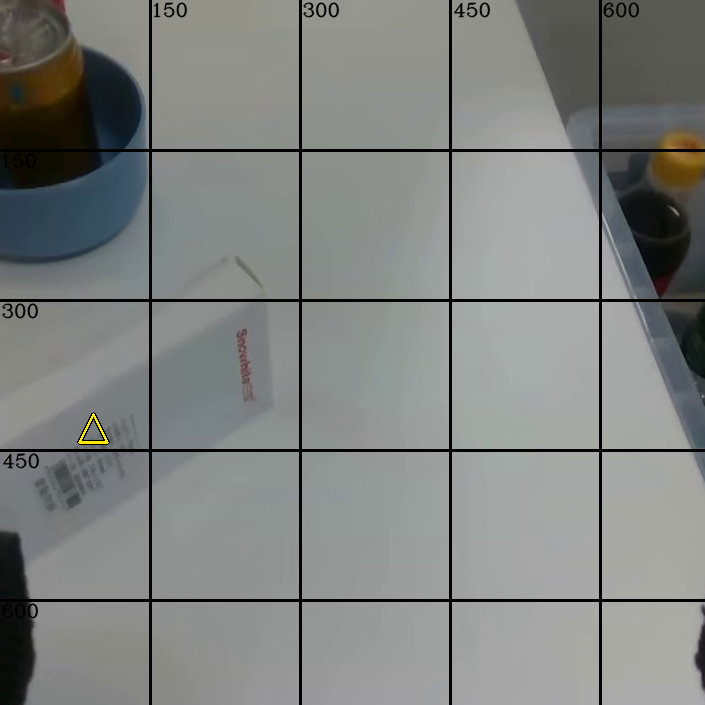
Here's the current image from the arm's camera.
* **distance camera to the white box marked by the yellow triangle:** 364 mm
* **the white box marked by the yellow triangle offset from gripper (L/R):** left by 97 mm
